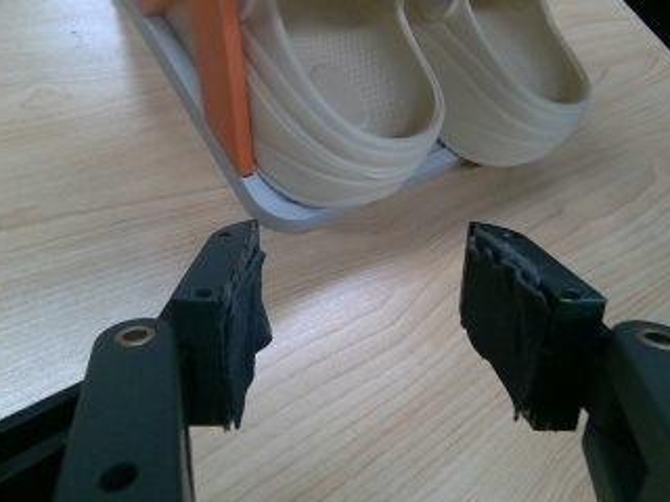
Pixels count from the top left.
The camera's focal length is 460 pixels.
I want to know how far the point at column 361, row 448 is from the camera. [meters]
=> 0.186 meters
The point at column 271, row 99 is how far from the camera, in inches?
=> 7.4 inches
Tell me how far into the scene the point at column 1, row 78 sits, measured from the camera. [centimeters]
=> 19.9 centimeters
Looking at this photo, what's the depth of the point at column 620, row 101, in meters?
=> 0.412 meters
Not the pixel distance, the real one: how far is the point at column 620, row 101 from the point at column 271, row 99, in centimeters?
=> 36.7 centimeters
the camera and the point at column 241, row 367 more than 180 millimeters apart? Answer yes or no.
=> no
